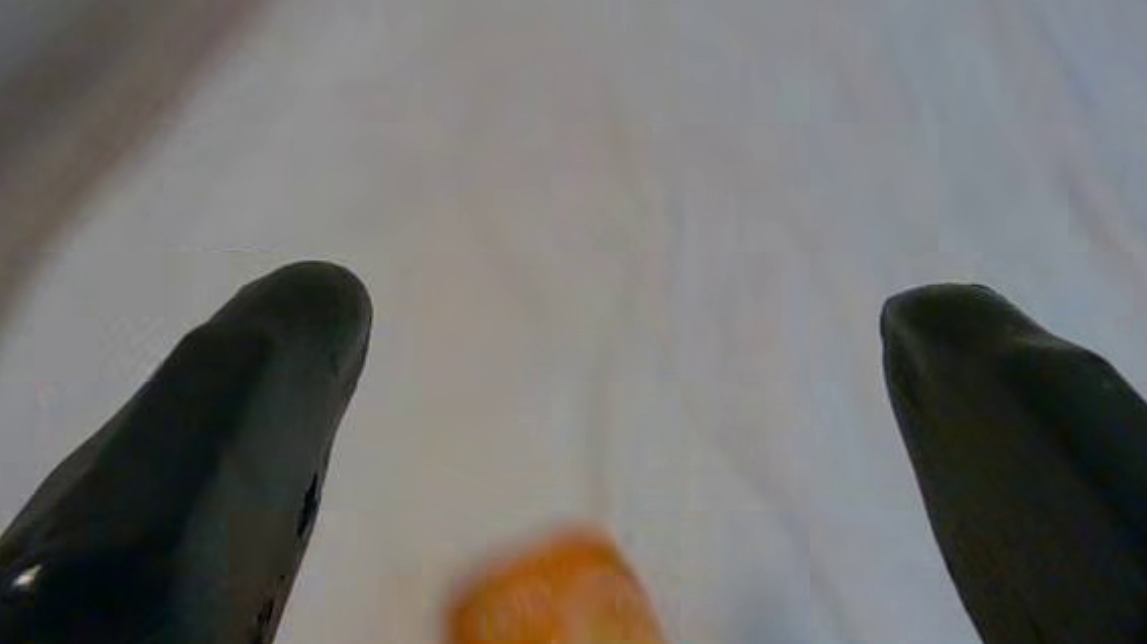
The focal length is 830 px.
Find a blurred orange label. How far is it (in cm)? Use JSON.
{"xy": [556, 624], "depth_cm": 23.5}
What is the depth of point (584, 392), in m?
0.303
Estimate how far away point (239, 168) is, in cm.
42.1
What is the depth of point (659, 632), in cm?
24.4
